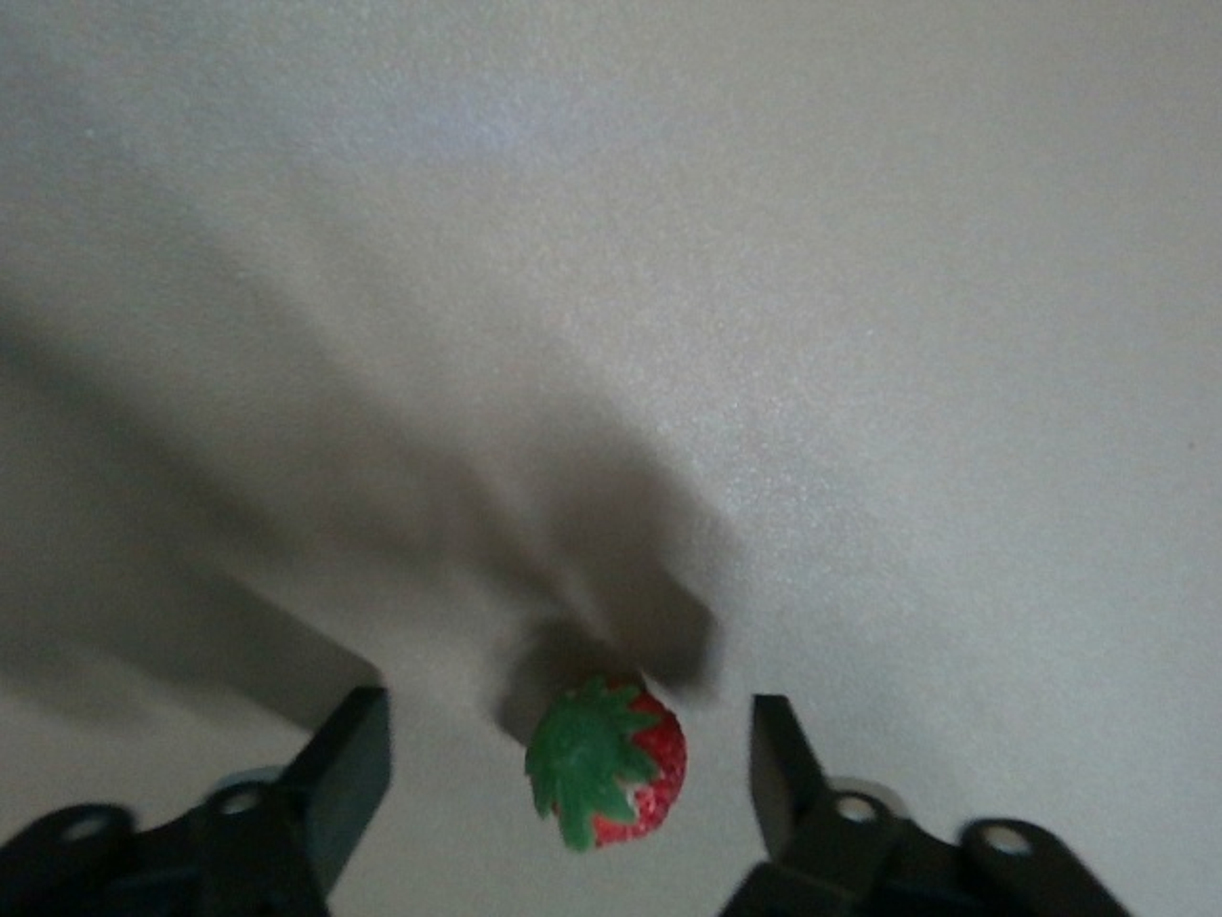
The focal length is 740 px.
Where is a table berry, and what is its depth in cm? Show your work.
Position in the image: (608, 763)
Edge pixels: (548, 709), (661, 822)
Apparent size = √((661 − 548)² + (822 − 709)²) = 160 px
True size ≈ 2.9 cm
Depth = focal length × true size ÷ apparent size = 740 × 2.9 ÷ 160 = 13.4 cm
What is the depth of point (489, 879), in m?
0.17
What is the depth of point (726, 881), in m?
0.18
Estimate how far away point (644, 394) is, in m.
0.14
